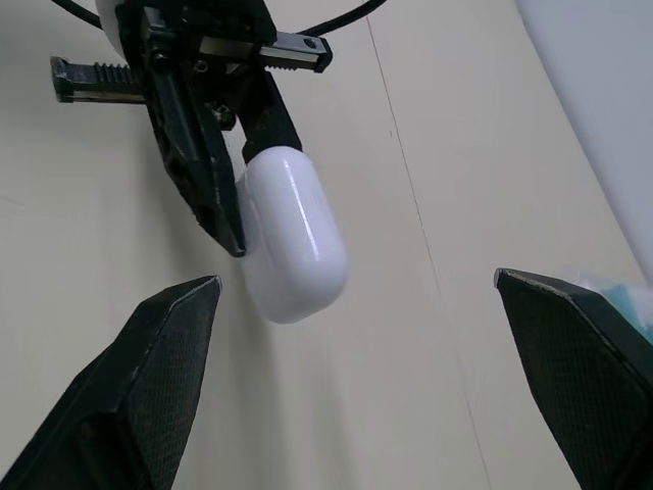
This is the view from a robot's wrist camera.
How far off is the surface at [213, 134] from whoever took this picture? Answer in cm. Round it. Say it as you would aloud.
Fourteen centimetres
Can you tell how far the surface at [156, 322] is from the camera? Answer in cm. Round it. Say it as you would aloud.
Seven centimetres
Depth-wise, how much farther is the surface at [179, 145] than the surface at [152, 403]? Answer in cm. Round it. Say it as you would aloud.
Six centimetres
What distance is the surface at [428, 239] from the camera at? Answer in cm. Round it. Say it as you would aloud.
Thirty-five centimetres
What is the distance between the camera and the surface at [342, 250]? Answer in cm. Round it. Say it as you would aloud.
Twelve centimetres
